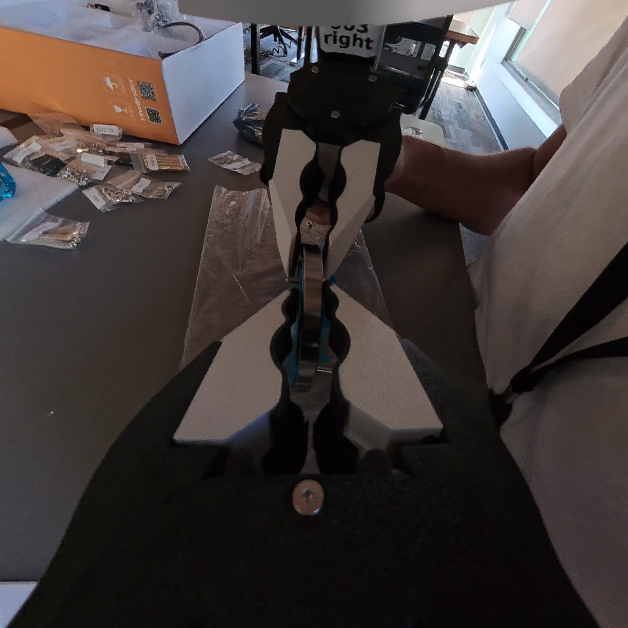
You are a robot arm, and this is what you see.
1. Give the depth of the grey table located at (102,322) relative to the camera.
~20.1 centimetres
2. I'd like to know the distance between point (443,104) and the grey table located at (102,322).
~452.6 centimetres
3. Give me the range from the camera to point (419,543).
~4.4 centimetres
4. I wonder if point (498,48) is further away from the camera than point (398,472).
yes
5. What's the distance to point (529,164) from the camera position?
~31.9 centimetres
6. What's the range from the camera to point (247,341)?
~9.4 centimetres
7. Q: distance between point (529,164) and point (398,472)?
~41.4 centimetres
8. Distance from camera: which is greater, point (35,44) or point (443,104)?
point (443,104)
